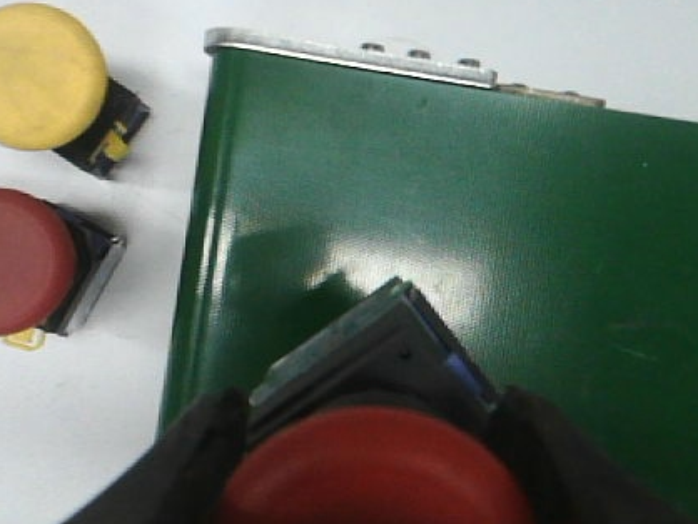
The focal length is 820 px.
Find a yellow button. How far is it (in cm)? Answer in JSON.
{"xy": [30, 70], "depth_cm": 21.2}
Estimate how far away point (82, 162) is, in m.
0.254
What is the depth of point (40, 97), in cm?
21.3
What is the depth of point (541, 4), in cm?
30.6
